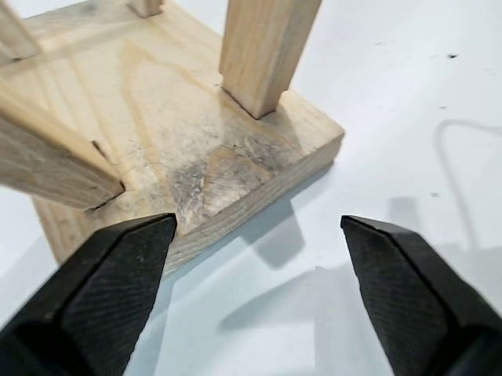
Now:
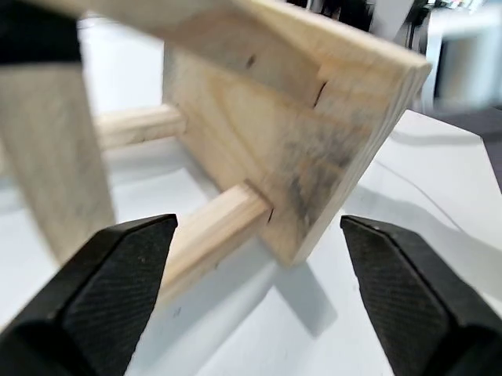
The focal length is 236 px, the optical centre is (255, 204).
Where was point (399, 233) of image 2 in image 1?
on the gripper
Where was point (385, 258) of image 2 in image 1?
on the gripper
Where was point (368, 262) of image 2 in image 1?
on the gripper
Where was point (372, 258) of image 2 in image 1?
on the gripper
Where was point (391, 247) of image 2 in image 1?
on the gripper
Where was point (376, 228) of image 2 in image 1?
on the gripper
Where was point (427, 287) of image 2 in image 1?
on the gripper
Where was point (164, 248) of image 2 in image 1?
on the gripper
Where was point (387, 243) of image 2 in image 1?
on the gripper
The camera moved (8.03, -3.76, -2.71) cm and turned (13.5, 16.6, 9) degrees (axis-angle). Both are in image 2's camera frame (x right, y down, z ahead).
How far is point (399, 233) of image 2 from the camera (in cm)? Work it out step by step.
Match in image 1: it moves with the camera, so can't triangulate
Depth ≈ 6.9 cm
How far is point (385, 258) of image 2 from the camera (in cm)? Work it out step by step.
Match in image 1: it moves with the camera, so can't triangulate
Depth ≈ 6.8 cm
